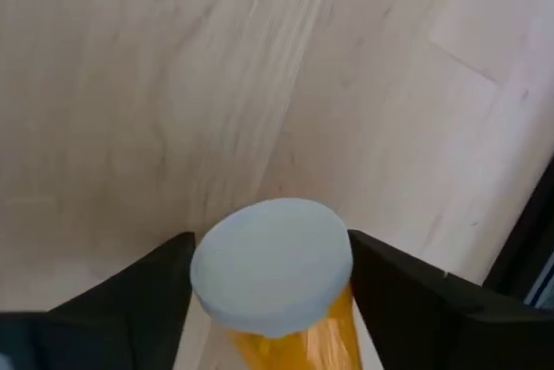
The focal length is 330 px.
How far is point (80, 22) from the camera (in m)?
0.077
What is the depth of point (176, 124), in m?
0.093
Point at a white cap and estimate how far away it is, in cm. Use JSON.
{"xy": [272, 262], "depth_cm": 8.2}
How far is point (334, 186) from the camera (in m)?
0.122
